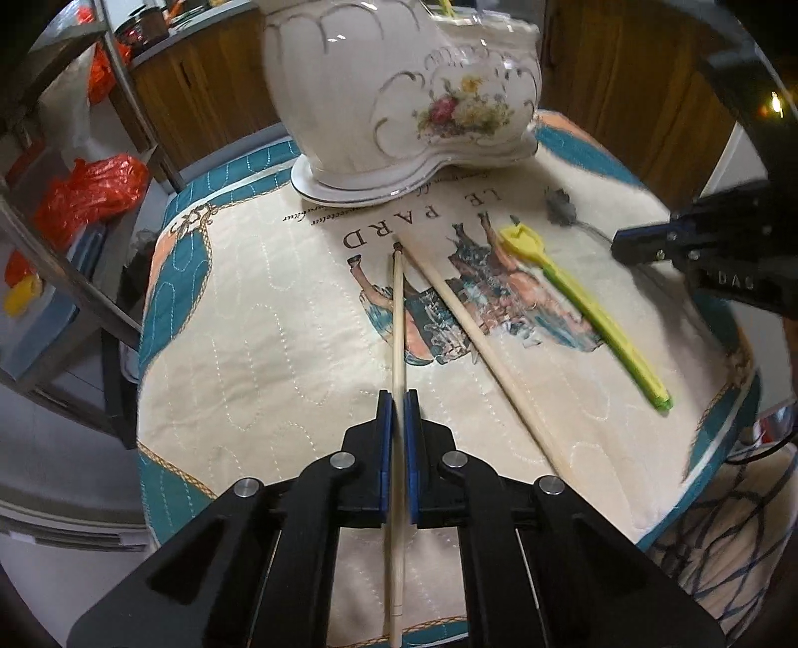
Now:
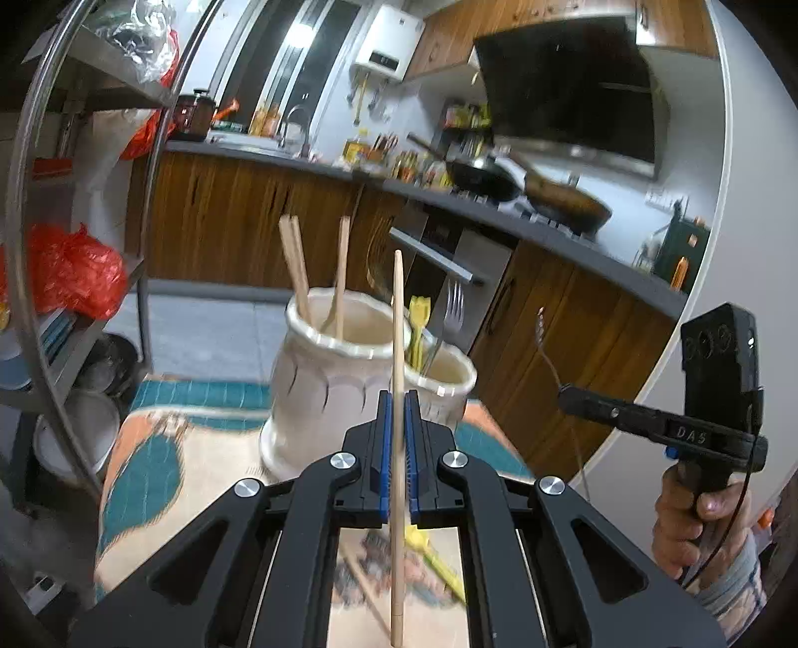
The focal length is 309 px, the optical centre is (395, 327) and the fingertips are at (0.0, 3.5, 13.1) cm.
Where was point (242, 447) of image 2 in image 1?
[276, 200]
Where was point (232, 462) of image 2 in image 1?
[266, 219]
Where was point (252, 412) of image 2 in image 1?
[283, 164]
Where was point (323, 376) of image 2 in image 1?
[309, 17]
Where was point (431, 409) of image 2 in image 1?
[490, 59]
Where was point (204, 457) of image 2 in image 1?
[233, 230]
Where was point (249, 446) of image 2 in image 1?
[285, 195]
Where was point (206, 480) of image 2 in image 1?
[236, 252]
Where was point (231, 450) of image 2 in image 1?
[263, 208]
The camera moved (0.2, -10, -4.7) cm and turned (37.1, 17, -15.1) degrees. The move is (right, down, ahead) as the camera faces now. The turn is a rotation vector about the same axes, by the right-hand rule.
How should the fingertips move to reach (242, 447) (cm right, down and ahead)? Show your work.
Match in image 1: (276, 200)
Lens distortion: too large to triangulate
Depth by eye ≈ 24.1 cm
Right of the camera ≈ -14.0 cm
Down from the camera ≈ 11.0 cm
Offset = (right, down, depth) - fingertips = (-14.0, 11.0, 24.1) - (0.0, 3.5, 13.1) = (-14.0, 7.5, 11.0) cm
Is that point where the fingertips would close? no
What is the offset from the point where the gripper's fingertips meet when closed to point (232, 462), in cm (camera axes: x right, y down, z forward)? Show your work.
Match in image 1: (266, 219)
Lens distortion: too large to triangulate
Depth by eye ≈ 22.3 cm
Right of the camera ≈ -14.2 cm
Down from the camera ≈ 11.8 cm
Offset = (right, down, depth) - fingertips = (-14.2, 11.8, 22.3) - (0.0, 3.5, 13.1) = (-14.2, 8.3, 9.2) cm
Is that point where the fingertips would close? no
